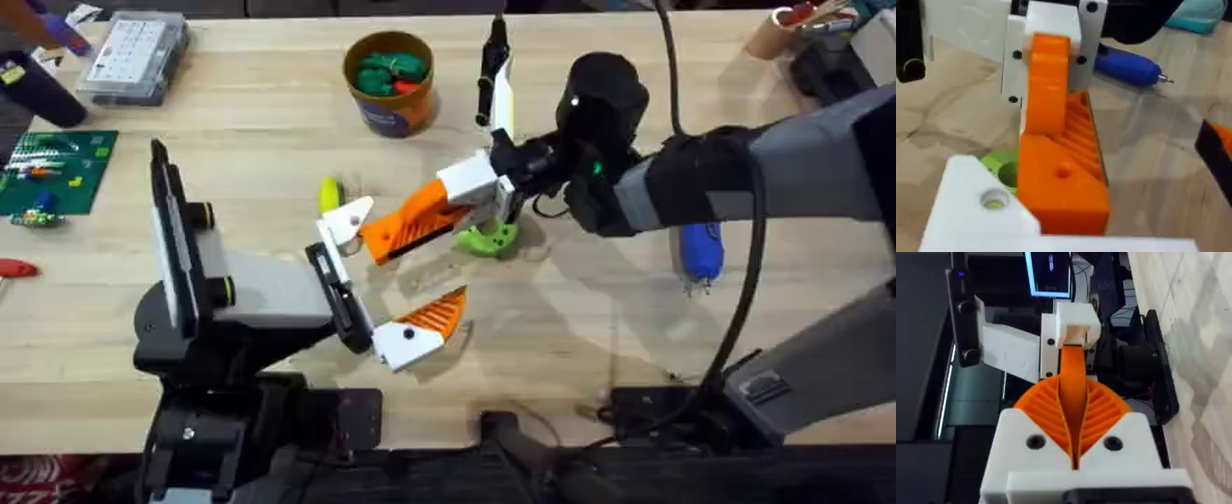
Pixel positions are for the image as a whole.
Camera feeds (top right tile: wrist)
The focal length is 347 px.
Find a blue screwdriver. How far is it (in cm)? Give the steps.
Pixel: (1127, 65)
Opposite edges: (1129, 84), (1139, 55)
Size in pixels = √((1139 − 1129)² + (84 − 55)²) = 31 px
Physical size ≈ 4.7 cm
Distance from the camera = focal length × physical size / size in pixels = 347 × 4.7 / 31 = 52.6 cm
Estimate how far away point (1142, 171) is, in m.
0.392
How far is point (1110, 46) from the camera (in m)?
0.637
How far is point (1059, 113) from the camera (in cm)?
11.6
